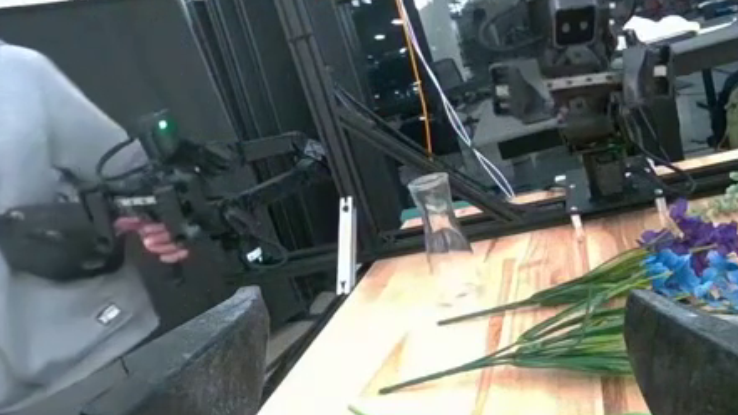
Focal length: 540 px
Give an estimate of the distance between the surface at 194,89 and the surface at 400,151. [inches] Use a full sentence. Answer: The estimated distance from the surface at 400,151 to the surface at 194,89 is 81.6 inches.
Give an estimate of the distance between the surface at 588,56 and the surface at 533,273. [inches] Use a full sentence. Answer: The estimated distance from the surface at 533,273 to the surface at 588,56 is 9.7 inches.
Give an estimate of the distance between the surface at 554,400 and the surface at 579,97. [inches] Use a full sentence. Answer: The estimated distance from the surface at 579,97 to the surface at 554,400 is 13.1 inches.
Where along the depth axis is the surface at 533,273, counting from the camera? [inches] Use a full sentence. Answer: Looking through the camera, the surface at 533,273 is about 24.2 inches away.
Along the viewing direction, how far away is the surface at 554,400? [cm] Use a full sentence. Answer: The distance between the lens and the surface at 554,400 is 39.1 centimetres.
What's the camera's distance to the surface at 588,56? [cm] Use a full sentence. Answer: Seen from the camera, the surface at 588,56 lies at a depth of 55.4 centimetres.
